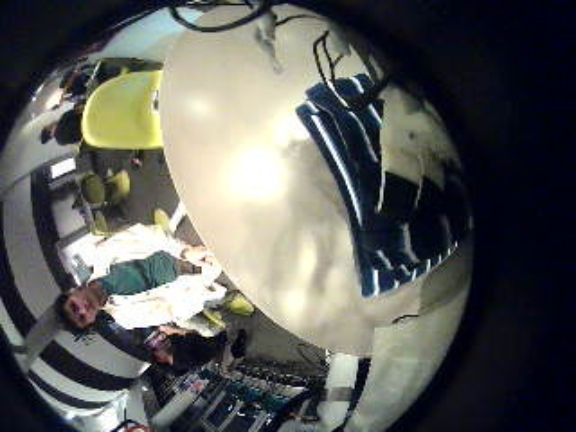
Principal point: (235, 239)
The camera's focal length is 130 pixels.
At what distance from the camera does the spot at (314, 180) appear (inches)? approx. 4.4 inches
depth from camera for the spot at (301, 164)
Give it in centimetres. approx. 11.0 centimetres
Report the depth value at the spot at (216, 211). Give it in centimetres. approx. 18.5 centimetres
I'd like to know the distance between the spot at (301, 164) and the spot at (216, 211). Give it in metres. approx. 0.121 metres
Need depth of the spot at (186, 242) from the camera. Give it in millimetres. approx. 561 millimetres
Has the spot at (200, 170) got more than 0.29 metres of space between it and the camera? no
